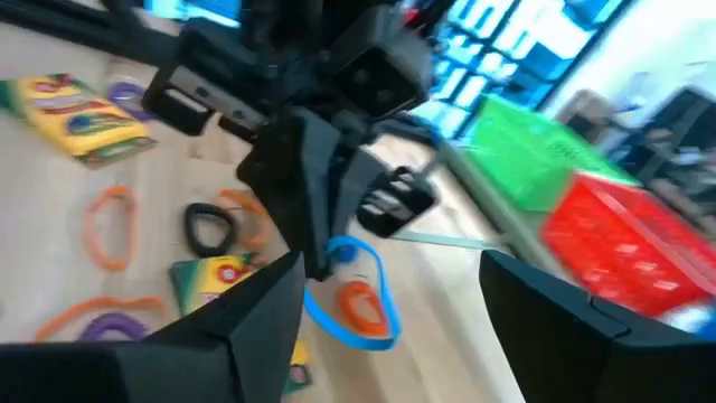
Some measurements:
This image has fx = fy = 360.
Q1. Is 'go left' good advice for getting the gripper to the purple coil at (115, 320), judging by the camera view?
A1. Yes

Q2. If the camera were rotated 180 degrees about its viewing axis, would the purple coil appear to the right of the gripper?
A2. Yes

